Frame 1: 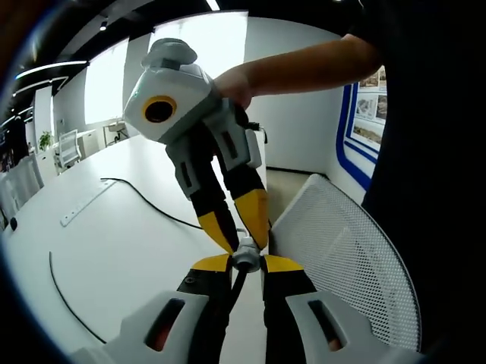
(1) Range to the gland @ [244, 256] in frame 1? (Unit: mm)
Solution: 113
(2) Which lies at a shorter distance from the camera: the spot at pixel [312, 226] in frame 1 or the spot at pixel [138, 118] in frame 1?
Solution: spot at pixel [138, 118] in frame 1
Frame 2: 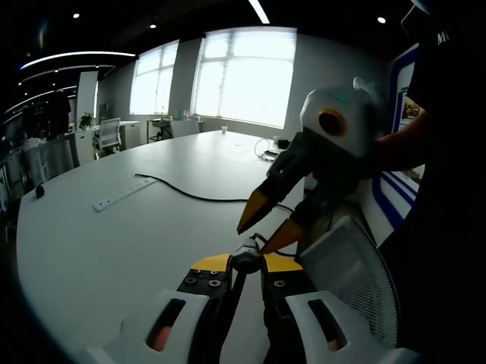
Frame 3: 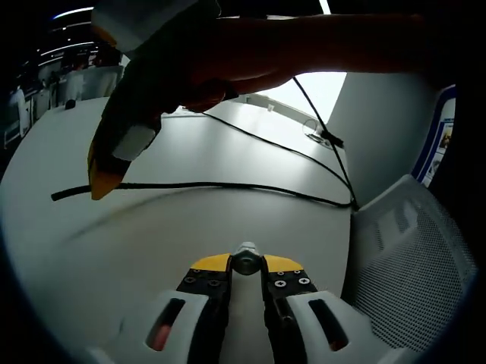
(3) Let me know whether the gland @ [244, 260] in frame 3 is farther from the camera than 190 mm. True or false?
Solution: False
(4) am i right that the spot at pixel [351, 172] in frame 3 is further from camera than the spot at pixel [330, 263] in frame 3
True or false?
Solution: True
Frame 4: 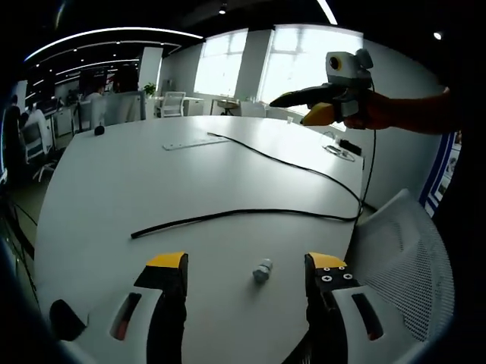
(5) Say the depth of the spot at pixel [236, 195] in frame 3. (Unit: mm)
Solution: 232
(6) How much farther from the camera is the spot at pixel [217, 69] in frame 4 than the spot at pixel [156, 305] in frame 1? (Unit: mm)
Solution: 3332
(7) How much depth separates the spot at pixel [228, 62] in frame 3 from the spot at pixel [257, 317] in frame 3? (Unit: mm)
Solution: 27
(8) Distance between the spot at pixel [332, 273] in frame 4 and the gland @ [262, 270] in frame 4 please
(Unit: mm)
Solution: 133
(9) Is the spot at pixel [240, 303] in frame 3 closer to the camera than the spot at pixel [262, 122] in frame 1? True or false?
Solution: True
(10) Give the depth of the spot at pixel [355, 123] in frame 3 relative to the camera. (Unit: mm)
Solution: 1782
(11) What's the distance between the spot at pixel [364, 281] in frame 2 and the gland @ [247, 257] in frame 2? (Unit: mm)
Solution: 211
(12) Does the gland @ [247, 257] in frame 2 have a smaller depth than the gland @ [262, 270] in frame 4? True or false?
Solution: True
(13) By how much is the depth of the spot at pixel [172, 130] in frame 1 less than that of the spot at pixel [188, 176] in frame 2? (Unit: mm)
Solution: 553
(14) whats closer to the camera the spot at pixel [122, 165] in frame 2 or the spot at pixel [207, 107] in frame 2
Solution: spot at pixel [122, 165] in frame 2
